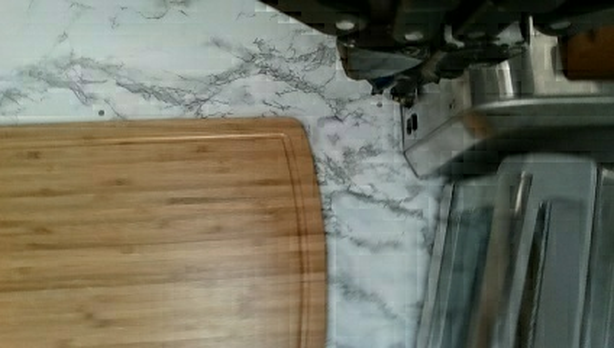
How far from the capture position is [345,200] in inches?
18.61

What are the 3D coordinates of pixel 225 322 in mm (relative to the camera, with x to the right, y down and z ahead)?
(-84, 144, 422)

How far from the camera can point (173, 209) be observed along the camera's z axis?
0.437 meters

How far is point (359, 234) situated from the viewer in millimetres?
467

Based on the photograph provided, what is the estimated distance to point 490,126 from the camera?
0.329 m

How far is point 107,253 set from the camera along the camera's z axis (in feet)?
1.390

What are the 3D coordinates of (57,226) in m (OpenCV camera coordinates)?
(-0.243, 0.054, 0.424)

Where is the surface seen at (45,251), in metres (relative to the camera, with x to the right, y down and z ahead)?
(-0.251, 0.077, 0.419)

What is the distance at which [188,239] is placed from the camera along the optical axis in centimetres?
43.3

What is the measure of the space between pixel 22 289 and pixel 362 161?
0.350 metres

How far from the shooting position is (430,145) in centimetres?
40.2

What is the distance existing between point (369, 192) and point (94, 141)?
28.4cm

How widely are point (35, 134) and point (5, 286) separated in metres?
0.146

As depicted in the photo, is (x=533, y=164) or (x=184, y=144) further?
(x=184, y=144)

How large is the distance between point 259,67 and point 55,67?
213 millimetres

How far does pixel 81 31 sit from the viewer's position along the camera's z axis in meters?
0.482

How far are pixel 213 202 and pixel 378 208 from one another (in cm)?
17.1

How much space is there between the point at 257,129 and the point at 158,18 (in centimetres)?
17.1

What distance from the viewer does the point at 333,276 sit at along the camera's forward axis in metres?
0.457

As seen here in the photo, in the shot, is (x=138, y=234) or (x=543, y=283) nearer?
(x=543, y=283)

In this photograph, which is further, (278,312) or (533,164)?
(278,312)
